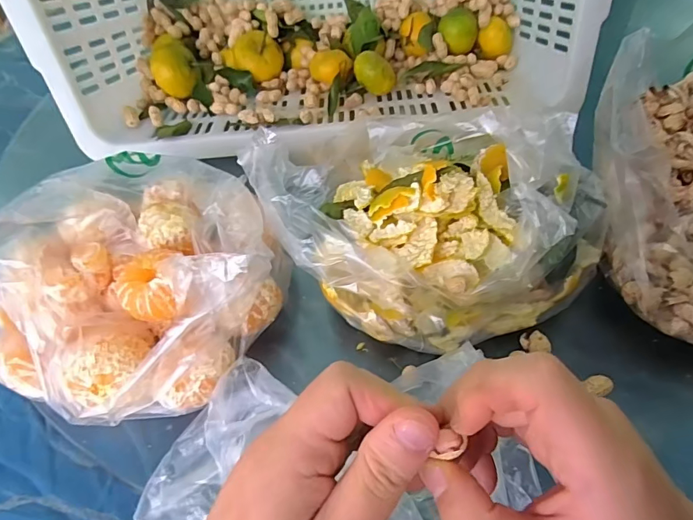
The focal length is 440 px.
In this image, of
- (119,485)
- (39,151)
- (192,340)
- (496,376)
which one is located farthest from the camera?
(39,151)

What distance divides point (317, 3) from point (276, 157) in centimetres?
31.9

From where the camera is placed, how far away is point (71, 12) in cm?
46.6

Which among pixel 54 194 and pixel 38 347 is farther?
pixel 54 194

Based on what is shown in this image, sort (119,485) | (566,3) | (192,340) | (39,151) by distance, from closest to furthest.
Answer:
1. (192,340)
2. (119,485)
3. (566,3)
4. (39,151)

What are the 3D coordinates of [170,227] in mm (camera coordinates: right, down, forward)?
(-132, -24, 348)

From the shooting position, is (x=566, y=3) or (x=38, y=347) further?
(x=566, y=3)

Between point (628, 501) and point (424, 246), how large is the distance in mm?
203

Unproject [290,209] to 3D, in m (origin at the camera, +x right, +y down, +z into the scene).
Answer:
(-0.039, -0.035, 0.321)

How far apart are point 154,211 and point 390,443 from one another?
10.87 inches

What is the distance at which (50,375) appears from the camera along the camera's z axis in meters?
0.301

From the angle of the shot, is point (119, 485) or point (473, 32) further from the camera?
point (473, 32)

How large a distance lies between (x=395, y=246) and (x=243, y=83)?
12.85 inches

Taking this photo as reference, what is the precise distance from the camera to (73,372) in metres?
0.301

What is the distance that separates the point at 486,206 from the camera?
319mm

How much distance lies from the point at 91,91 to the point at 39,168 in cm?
17.3

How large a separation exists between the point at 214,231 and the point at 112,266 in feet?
0.287

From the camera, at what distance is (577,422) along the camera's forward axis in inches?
5.49

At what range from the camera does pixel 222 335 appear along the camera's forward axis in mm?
317

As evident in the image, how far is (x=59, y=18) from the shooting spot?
0.452 metres

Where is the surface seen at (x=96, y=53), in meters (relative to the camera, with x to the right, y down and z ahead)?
(-0.259, -0.214, 0.497)

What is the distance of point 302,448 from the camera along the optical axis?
0.158 m

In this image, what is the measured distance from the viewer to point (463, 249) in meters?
0.311
